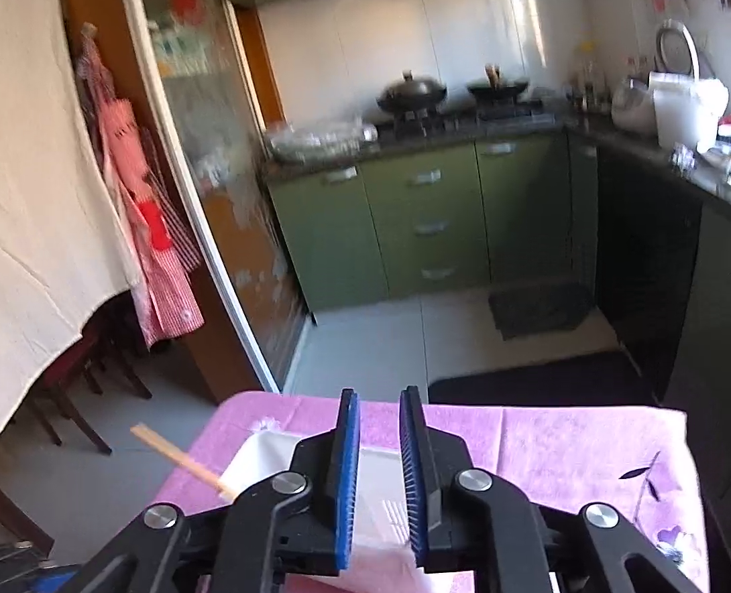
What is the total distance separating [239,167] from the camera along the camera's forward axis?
1513 mm

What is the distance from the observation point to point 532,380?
55.21 inches

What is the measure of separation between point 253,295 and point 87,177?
0.74m

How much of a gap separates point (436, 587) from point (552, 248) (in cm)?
176.6

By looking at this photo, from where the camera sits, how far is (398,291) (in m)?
1.93

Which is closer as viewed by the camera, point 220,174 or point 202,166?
point 202,166

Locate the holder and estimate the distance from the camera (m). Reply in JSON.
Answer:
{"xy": [377, 573], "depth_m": 0.223}

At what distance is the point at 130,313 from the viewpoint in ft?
6.79

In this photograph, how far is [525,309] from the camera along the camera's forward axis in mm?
1739

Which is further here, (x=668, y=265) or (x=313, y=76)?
(x=313, y=76)

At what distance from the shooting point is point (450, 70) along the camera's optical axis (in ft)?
6.04

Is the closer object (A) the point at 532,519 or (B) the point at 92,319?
(A) the point at 532,519

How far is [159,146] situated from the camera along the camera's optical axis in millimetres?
1065

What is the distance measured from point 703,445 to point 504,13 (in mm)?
2056

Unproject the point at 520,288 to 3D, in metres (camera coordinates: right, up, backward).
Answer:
(0.736, 0.040, -1.877)

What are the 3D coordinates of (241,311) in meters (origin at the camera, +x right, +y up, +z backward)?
(-0.419, -0.049, -1.350)

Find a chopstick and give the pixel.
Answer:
(183, 460)

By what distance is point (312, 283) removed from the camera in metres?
1.95

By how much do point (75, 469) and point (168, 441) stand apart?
22.29 inches
